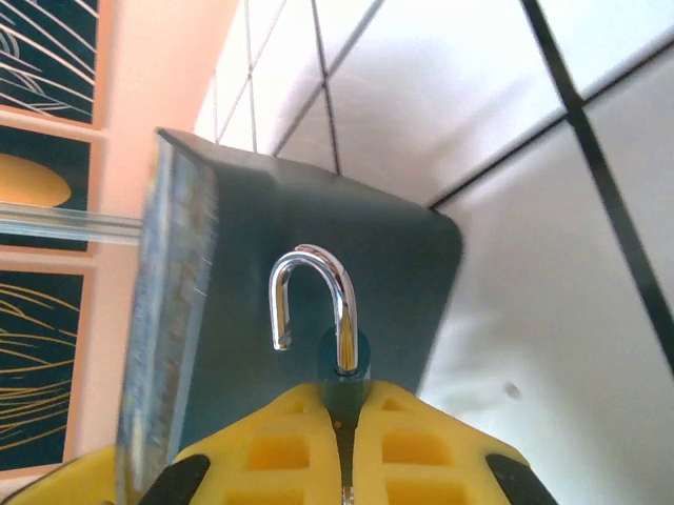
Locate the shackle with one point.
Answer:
(312, 261)

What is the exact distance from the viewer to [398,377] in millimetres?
128

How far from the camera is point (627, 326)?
3.29 inches

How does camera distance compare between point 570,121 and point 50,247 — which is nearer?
point 570,121

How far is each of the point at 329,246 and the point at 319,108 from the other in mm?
135

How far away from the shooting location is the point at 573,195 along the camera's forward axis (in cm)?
9.5

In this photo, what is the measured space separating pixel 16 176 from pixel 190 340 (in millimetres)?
718

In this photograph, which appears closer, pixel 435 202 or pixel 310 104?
pixel 435 202

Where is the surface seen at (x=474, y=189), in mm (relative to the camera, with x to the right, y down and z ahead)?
(40, -20, 121)

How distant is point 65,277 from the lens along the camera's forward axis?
0.728 meters

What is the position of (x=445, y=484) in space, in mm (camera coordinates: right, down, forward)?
(15, 32, 57)

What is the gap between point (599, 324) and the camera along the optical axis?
0.289 ft

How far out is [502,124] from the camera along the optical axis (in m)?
0.114

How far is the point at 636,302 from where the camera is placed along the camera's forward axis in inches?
3.25

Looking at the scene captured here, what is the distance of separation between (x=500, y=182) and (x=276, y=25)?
0.767ft

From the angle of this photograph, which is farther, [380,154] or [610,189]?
[380,154]

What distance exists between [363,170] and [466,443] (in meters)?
0.126

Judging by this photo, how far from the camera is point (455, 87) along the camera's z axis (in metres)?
0.131
